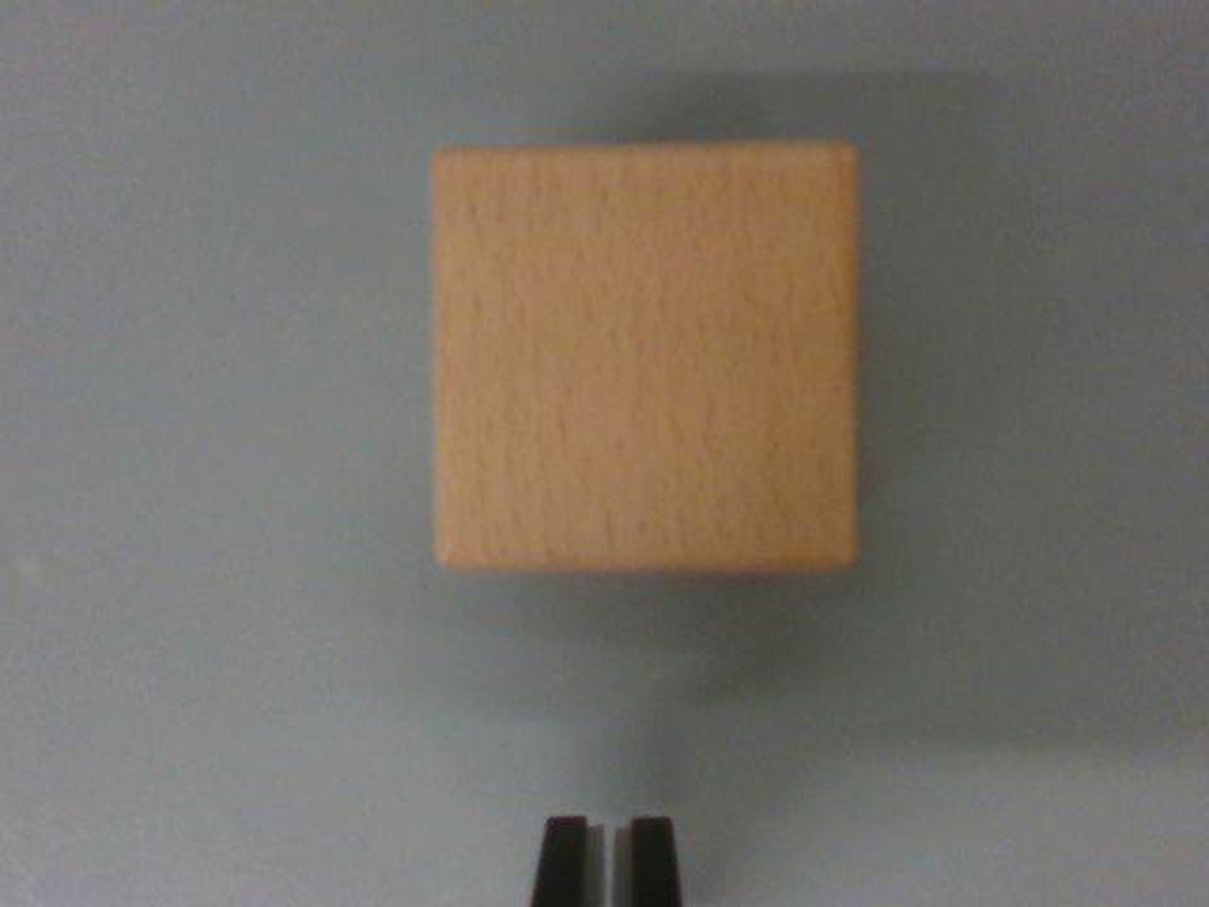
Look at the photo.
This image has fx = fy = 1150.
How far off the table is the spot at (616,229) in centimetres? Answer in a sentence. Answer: It's 4.4 cm up.
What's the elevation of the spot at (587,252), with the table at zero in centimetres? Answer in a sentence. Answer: Its height is 4.4 cm.
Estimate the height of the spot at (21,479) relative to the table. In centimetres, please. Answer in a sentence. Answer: It's 0.0 cm up.
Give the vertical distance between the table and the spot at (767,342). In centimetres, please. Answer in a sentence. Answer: Its height is 4.4 cm.
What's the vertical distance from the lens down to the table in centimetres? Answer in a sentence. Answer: The camera is at 16.3 cm.
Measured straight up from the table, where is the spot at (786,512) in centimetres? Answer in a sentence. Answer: It's 4.4 cm up.
